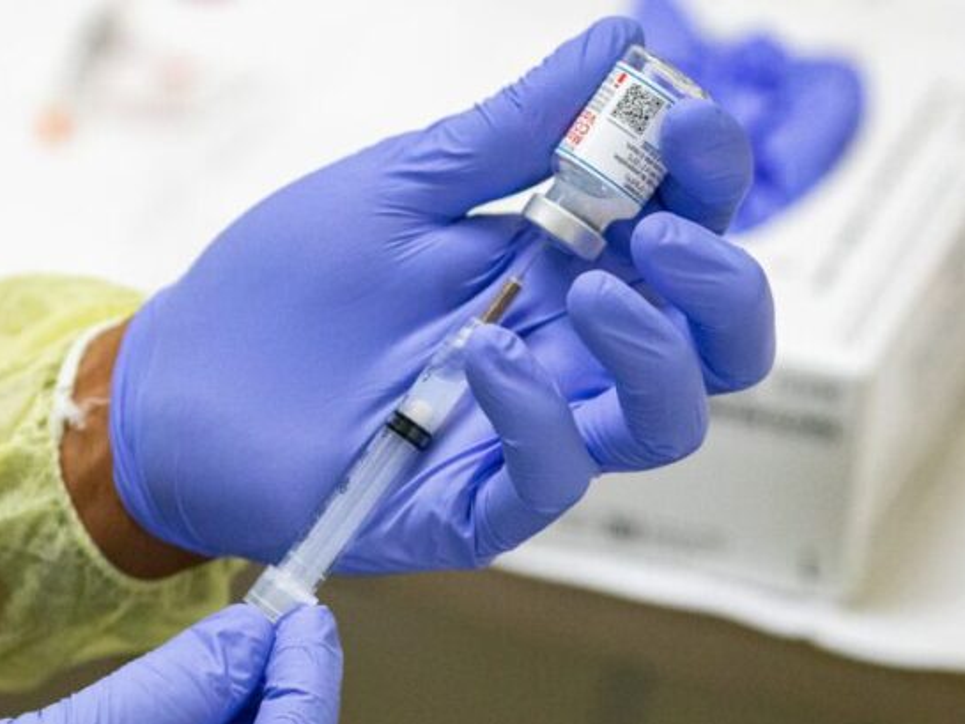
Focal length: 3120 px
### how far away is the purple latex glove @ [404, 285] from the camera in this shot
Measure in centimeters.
~70.3 cm.

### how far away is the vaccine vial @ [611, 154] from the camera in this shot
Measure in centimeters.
~65.5 cm.

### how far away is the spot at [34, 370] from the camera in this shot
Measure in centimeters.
~74.2 cm.

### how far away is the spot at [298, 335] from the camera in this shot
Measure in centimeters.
~71.1 cm.

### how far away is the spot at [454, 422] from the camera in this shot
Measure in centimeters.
~69.9 cm.

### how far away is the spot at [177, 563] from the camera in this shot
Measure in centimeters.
~73.9 cm.

